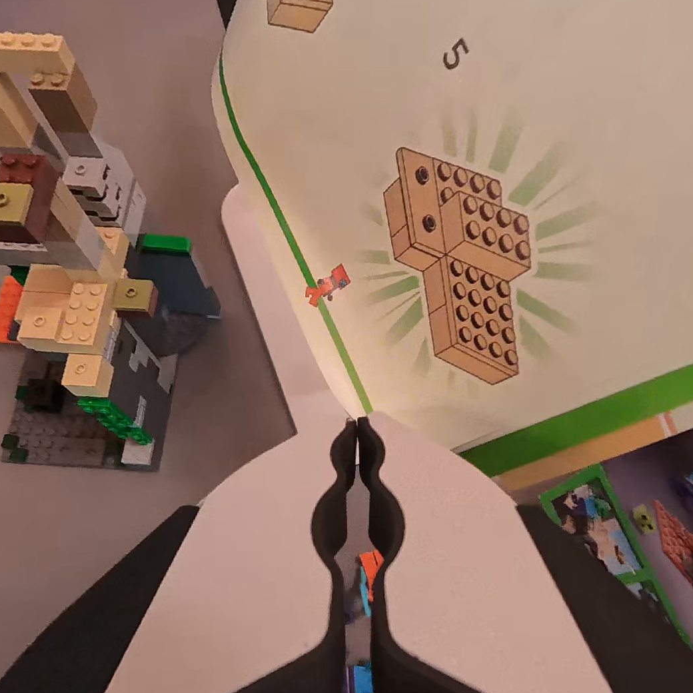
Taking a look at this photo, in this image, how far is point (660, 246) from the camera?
3.85 inches

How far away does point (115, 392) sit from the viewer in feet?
0.885

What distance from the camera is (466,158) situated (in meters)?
0.120

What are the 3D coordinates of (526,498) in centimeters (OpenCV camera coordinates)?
(10.5, 9.2, 30.0)

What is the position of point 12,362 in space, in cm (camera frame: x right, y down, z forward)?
(-21.7, 1.6, 35.9)

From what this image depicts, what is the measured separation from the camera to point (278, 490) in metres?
0.096

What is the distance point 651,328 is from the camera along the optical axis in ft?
0.328

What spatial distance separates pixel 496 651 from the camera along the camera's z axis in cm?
6.3

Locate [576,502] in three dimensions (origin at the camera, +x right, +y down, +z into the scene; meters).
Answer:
(0.120, 0.084, 0.266)

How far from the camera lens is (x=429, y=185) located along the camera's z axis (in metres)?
0.127

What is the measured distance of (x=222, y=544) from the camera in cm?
8.3

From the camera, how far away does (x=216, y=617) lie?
0.069 m
